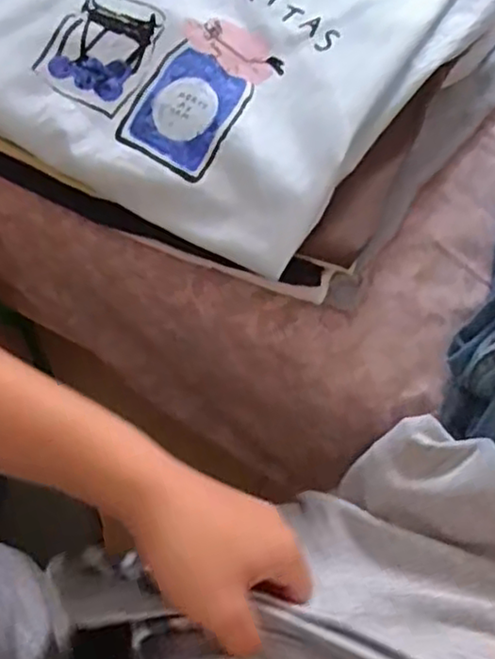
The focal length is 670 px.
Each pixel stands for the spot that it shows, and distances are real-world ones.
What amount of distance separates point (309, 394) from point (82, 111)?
0.253 m

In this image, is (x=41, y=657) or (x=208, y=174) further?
(x=208, y=174)

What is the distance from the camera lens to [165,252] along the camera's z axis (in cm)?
47.1

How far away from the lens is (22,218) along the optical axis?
50.8cm

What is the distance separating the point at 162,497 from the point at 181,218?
0.188 metres

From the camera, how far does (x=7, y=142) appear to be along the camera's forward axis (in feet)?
1.396

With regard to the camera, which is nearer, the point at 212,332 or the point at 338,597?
the point at 338,597

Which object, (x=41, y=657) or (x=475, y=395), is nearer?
(x=41, y=657)

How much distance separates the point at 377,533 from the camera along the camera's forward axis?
1.383ft

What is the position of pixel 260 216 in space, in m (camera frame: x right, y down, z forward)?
(0.007, -0.070, 0.413)

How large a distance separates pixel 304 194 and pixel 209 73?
0.107 metres

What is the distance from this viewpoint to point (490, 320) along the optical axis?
16.95 inches

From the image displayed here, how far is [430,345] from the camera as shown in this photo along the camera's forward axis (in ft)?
1.514

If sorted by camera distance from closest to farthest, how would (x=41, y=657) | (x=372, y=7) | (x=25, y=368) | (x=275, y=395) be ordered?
1. (x=25, y=368)
2. (x=41, y=657)
3. (x=372, y=7)
4. (x=275, y=395)

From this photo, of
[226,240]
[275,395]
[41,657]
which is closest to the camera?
[41,657]

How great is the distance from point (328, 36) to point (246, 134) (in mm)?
95

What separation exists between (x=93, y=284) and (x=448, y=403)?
0.285 m

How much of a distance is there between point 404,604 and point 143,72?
354 millimetres

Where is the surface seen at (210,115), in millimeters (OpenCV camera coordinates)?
(-24, -137, 422)

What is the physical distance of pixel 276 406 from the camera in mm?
537

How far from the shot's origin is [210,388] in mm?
583

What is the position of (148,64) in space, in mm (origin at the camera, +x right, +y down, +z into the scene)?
(-66, -176, 432)

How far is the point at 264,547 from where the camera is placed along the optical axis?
1.032 ft
